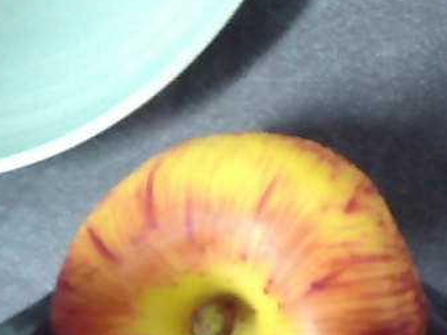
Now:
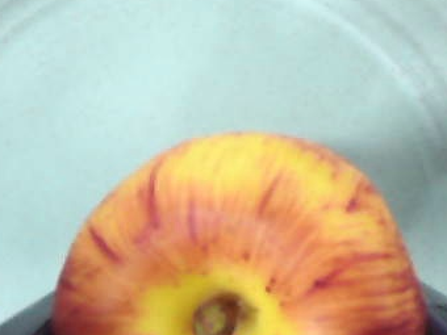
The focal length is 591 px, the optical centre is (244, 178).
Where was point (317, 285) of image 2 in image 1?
moved
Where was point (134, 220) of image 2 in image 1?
moved
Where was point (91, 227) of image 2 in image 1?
moved
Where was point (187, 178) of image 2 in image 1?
moved
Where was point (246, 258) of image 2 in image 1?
moved
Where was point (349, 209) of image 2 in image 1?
moved
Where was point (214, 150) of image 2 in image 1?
moved
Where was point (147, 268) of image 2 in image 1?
moved
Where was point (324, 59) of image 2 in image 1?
out of view
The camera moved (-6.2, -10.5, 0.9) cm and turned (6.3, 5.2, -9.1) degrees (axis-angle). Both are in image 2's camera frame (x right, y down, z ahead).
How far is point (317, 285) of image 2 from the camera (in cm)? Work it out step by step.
In image 1: it moved, so can't triangulate
Depth by eye: about 9.2 cm
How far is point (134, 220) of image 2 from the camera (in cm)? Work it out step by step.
In image 1: it moved, so can't triangulate
Depth by eye: about 9.8 cm
